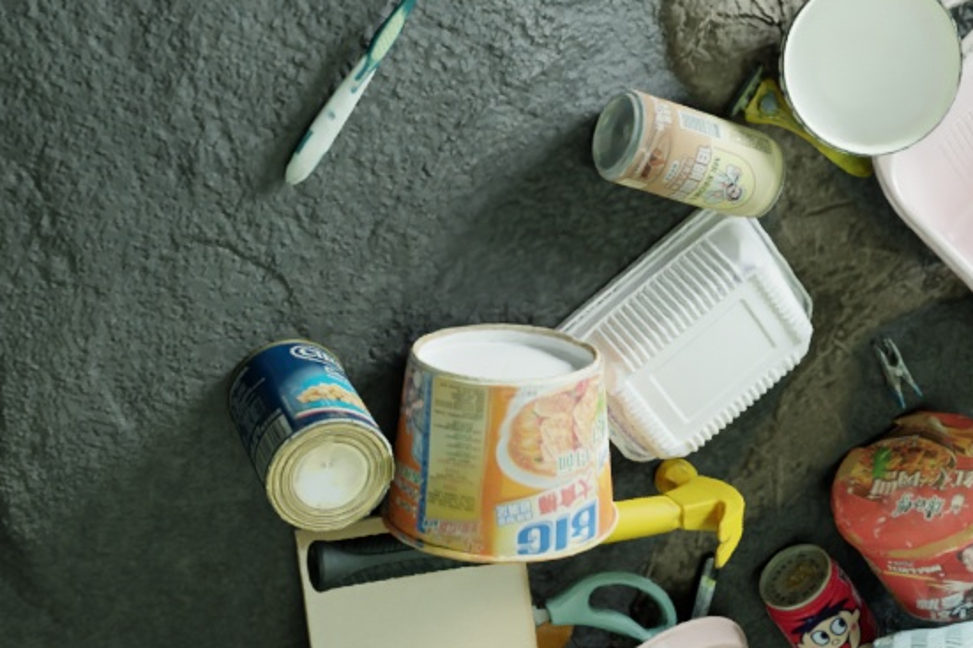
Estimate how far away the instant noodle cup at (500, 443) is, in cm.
101.6
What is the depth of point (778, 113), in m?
1.075
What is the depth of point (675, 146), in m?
1.004
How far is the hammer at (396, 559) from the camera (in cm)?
105.5
